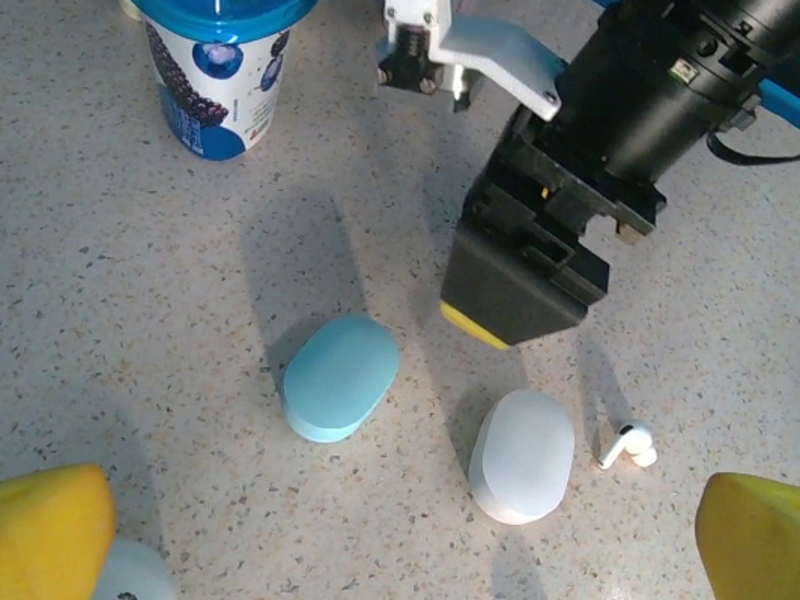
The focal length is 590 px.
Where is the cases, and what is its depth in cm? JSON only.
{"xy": [342, 376], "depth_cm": 24.9}
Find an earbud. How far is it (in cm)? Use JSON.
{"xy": [627, 447], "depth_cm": 28.7}
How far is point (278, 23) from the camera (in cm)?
26.1
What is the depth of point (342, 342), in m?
0.258
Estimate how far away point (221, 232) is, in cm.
30.5
